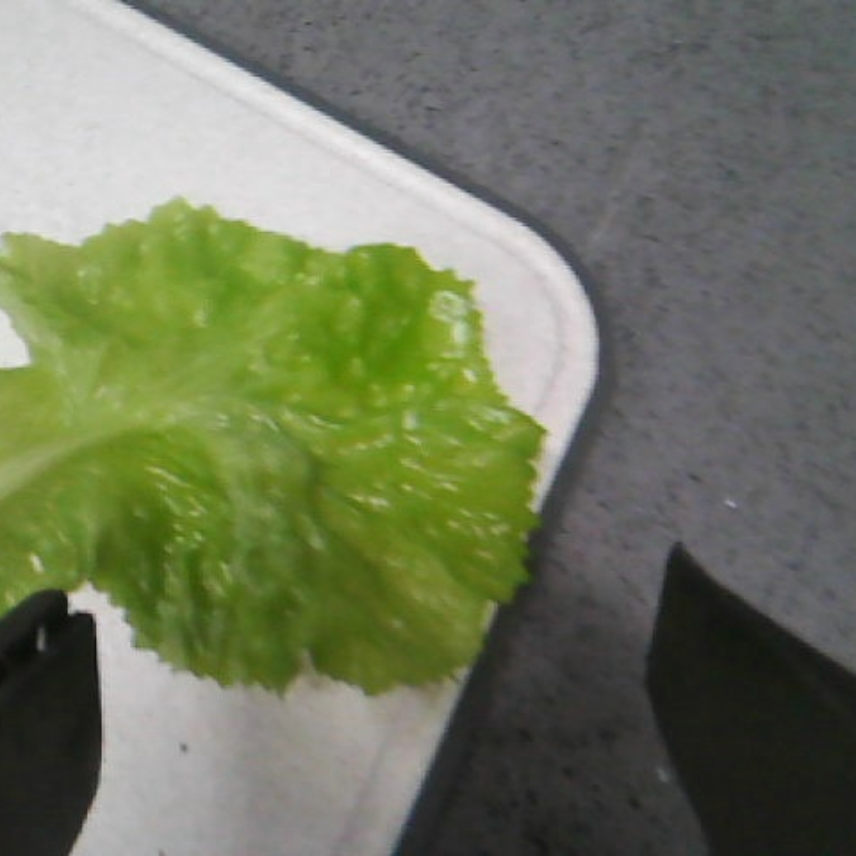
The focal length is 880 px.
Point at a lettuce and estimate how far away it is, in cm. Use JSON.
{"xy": [257, 436], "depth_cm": 18.1}
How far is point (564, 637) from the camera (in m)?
0.208
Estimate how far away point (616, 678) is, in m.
0.206
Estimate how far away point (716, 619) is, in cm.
9.8
